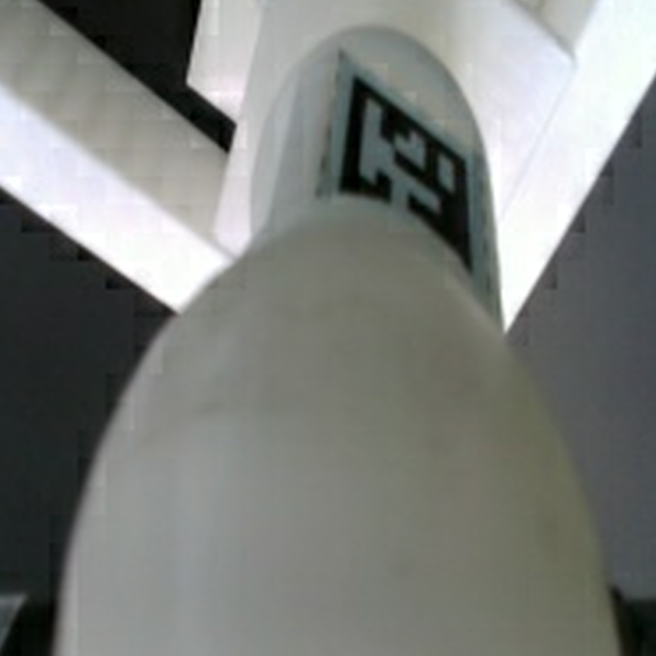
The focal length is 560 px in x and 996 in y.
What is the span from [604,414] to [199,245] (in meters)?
0.166

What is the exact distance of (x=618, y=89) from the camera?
144 millimetres

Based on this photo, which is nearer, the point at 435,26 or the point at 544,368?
the point at 435,26

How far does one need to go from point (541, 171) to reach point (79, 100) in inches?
5.23

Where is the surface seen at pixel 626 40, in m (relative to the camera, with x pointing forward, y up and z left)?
(0.140, 0.040, -0.073)

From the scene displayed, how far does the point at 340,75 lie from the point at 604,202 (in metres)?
0.130

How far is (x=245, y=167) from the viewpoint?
0.124 m

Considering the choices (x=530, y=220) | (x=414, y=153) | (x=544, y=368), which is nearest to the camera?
(x=414, y=153)

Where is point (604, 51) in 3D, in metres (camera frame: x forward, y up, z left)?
(0.141, 0.038, -0.068)

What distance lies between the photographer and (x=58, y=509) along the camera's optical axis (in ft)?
0.884

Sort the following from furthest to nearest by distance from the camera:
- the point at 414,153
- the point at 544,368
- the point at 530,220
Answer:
the point at 544,368, the point at 530,220, the point at 414,153

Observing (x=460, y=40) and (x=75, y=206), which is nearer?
(x=460, y=40)

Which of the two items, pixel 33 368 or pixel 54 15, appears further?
pixel 33 368

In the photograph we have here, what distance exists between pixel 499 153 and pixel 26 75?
12.9 cm

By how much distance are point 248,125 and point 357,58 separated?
0.094 feet

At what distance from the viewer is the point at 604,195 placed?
192mm

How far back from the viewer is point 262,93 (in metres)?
0.117

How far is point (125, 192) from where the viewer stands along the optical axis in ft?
0.529

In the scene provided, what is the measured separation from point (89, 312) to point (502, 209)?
166mm

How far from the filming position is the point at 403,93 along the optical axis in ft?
0.334

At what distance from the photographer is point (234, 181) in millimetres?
126

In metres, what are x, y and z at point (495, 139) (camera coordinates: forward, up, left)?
(0.117, 0.022, -0.035)

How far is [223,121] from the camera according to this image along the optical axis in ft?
0.612
